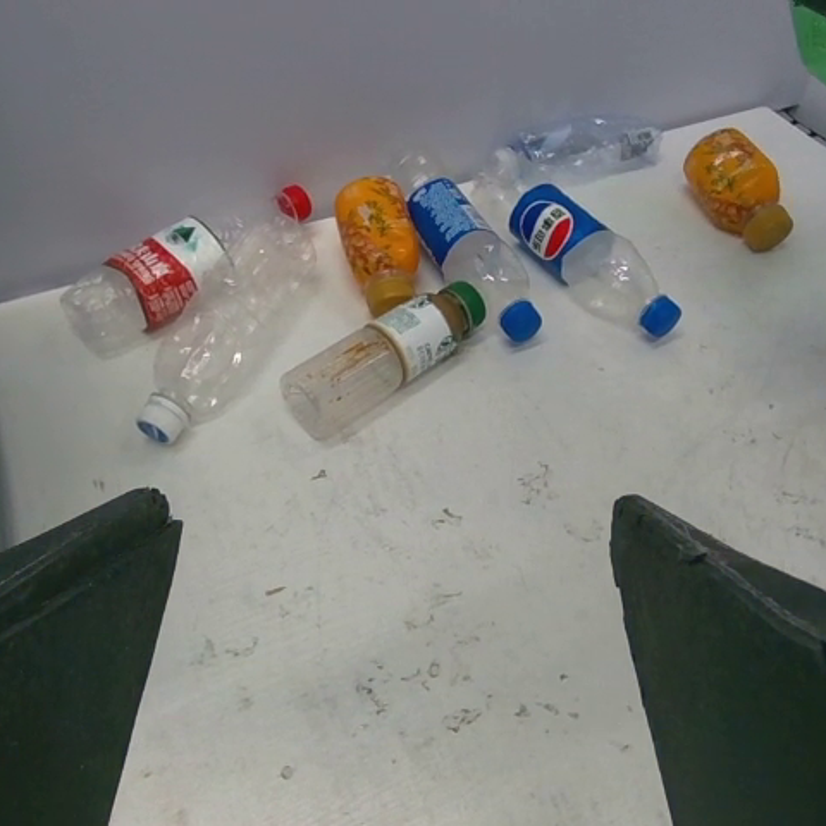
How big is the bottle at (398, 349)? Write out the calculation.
Physical size ≈ 17.3 cm
Edge pixels: (292, 414), (482, 299)
Size in pixels = sqrt((482 - 292)^2 + (414 - 299)^2) = 222 px
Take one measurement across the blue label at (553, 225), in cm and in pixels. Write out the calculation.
Physical size ≈ 5.7 cm
Edge pixels: (530, 254), (574, 201)
Size in pixels = sqrt((574 - 530)^2 + (254 - 201)^2) = 69 px
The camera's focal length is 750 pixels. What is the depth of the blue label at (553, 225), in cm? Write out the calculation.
Distance from the camera = focal length * physical size / size in pixels = 750 * 5.7 / 69 = 62.0 cm
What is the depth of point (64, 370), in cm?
58.7
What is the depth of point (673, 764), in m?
0.11
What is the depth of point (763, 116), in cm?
84.2
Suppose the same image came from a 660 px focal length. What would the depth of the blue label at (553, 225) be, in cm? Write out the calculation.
Distance from the camera = focal length * physical size / size in pixels = 660 * 5.7 / 69 = 54.5 cm
